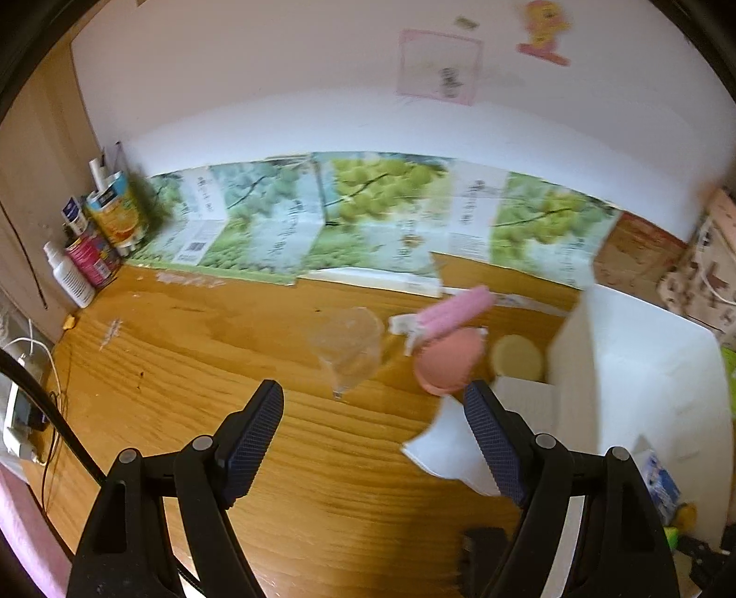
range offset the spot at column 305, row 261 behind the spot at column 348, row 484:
5.6 inches
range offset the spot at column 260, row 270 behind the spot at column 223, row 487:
10.4 inches
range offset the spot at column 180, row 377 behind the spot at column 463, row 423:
2.0 inches
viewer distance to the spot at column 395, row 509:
6.7 inches
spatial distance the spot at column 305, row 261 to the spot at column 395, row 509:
10.6 inches
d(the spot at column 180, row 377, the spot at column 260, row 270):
6.0 inches
